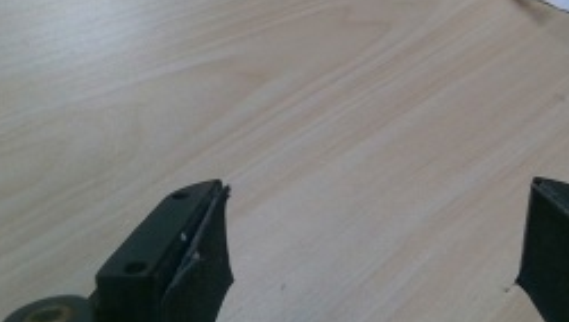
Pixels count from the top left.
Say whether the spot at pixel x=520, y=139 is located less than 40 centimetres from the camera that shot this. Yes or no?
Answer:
Yes.
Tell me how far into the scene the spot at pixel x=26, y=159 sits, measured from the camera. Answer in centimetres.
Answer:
17.9 centimetres.
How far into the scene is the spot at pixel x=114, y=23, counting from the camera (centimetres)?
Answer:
22.9 centimetres.
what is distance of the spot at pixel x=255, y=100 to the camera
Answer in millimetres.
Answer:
210 millimetres.
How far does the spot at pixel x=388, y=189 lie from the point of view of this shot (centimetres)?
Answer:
18.9 centimetres.
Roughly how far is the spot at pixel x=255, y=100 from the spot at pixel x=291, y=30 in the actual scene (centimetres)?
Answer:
5.2 centimetres.
